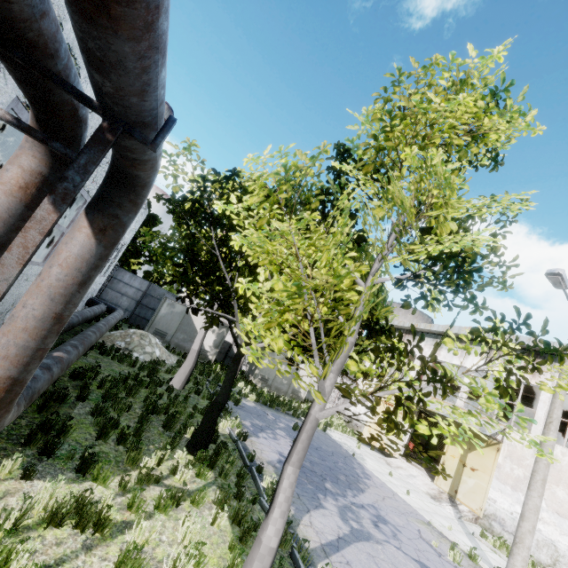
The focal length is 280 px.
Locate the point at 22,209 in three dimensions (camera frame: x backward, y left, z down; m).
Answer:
(-3.57, 3.29, -0.94)

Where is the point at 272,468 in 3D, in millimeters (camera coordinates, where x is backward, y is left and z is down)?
(-9547, 373, 6191)

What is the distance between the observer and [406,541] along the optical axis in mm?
8992

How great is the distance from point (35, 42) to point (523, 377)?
5.60 metres

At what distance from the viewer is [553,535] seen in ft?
41.7

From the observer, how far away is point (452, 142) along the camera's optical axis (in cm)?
478

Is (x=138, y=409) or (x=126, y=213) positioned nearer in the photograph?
(x=126, y=213)

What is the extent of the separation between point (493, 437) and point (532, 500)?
23.5 ft

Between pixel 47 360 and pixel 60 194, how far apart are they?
534 cm

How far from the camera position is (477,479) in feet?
52.0

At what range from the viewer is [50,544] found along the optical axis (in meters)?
3.81

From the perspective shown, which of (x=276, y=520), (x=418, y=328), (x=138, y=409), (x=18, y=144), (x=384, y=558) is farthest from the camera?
(x=418, y=328)

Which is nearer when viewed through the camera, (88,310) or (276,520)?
(276,520)

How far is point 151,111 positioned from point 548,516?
68.9 ft

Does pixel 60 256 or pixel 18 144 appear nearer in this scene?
pixel 60 256

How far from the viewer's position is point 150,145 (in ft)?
8.58

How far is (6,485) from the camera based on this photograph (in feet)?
14.2

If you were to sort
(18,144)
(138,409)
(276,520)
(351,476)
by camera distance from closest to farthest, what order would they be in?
(276,520) < (138,409) < (351,476) < (18,144)

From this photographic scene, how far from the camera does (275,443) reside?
1210cm

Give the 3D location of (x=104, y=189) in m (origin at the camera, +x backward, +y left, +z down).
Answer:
(-3.91, 2.47, -1.30)

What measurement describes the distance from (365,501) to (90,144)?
1323 centimetres

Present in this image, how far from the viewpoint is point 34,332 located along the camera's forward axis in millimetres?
3570

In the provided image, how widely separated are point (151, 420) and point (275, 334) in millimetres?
6989
